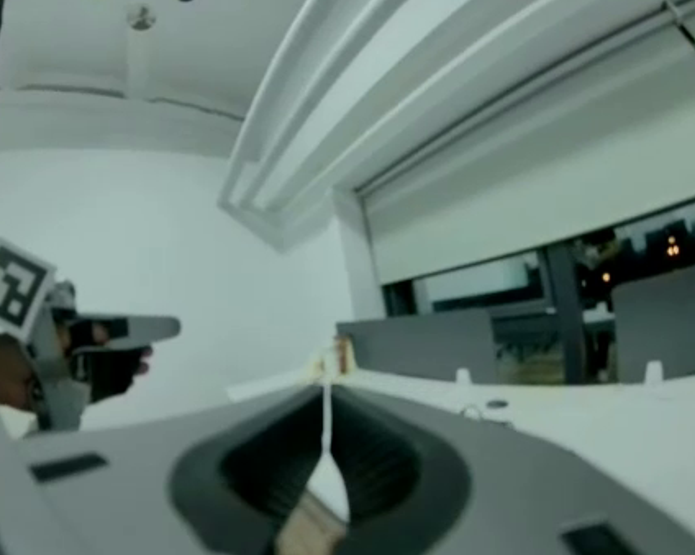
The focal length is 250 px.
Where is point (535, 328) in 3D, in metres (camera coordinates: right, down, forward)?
(0.756, 0.206, 0.873)

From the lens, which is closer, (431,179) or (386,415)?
(386,415)

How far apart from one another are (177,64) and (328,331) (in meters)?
2.745

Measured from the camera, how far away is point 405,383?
0.895 metres

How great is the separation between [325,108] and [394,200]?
648 millimetres

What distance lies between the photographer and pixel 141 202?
4.575ft

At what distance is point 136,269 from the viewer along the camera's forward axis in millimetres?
1316

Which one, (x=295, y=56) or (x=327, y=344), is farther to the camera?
(x=327, y=344)

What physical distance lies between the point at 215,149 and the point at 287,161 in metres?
0.947

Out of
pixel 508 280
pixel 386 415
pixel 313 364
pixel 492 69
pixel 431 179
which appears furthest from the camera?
pixel 313 364

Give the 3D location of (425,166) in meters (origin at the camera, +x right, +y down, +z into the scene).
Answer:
(0.393, -0.548, 1.145)

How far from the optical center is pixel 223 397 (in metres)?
1.502

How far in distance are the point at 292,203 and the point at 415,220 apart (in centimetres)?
103.9

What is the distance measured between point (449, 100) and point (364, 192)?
73.0cm

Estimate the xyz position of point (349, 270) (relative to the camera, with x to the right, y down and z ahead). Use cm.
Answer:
(1.4, -3.6, 137.3)

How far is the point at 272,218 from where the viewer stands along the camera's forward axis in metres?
2.034

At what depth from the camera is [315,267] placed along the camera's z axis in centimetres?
163.5

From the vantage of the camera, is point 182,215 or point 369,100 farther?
point 182,215

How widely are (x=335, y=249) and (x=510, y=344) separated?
1014 millimetres

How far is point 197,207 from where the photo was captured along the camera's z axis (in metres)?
1.654

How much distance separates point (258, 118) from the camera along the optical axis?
1007 millimetres

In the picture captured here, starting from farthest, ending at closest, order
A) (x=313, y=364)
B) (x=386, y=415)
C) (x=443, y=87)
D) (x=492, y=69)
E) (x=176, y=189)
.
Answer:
(x=176, y=189) → (x=313, y=364) → (x=443, y=87) → (x=492, y=69) → (x=386, y=415)

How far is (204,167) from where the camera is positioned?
1.736 metres
